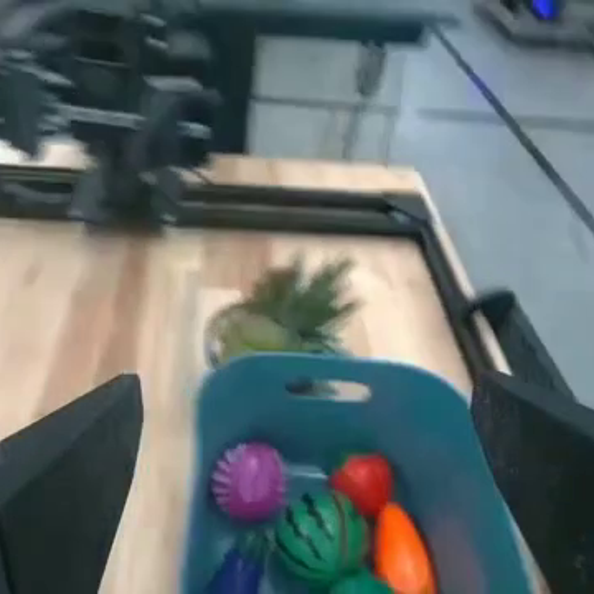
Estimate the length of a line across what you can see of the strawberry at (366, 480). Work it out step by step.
True size ≈ 4.2 cm
Edges: (346, 460), (388, 502)
Size in the image = √((388 − 346)² + (502 − 460)²) = 59 px
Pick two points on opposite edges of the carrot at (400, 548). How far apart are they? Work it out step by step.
True size ≈ 3.5 cm
Edges: (374, 552), (425, 546)
Size in the image = √((425 − 374)² + (552 − 546)²) = 51 px
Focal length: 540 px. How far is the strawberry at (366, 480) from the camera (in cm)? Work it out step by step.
Distance = focal length × true size ÷ size in the image = 540 × 4.2 ÷ 59 = 38.4 cm
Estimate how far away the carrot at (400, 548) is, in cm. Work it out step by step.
Distance = focal length × true size ÷ size in the image = 540 × 3.5 ÷ 51 = 37.1 cm
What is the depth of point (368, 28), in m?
0.924
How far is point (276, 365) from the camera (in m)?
0.366
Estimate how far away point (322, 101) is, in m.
2.905
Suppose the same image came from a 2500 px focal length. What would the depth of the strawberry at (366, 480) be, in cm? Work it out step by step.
Distance = focal length × true size ÷ size in the image = 2500 × 4.2 ÷ 59 = 178.0 cm
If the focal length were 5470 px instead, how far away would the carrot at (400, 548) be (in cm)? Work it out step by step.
Distance = focal length × true size ÷ size in the image = 5470 × 3.5 ÷ 51 = 375.4 cm
